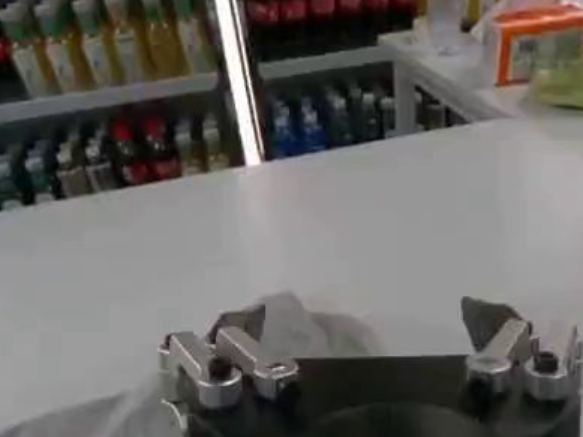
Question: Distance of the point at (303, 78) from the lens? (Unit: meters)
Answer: 1.455 m.

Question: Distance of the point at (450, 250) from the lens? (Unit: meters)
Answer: 0.382 m.

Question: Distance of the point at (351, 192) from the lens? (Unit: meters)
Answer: 0.484 m.

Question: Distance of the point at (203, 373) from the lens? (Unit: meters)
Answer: 0.140 m.

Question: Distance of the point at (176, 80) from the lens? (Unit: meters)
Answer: 1.218 m.

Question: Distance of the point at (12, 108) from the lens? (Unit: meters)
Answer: 1.196 m.

